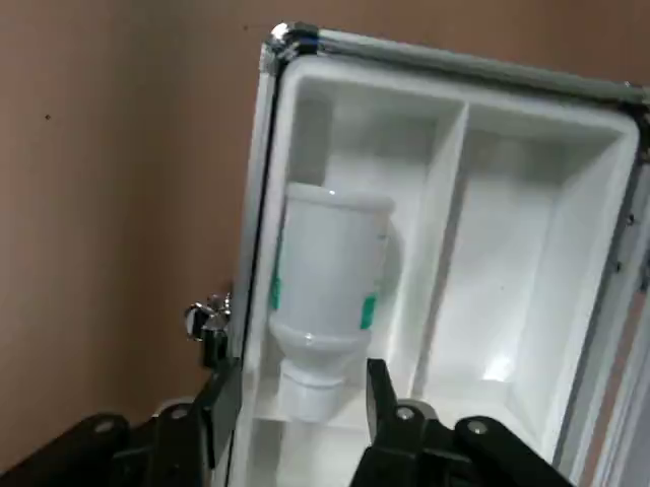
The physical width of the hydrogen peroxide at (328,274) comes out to 4.2 cm.
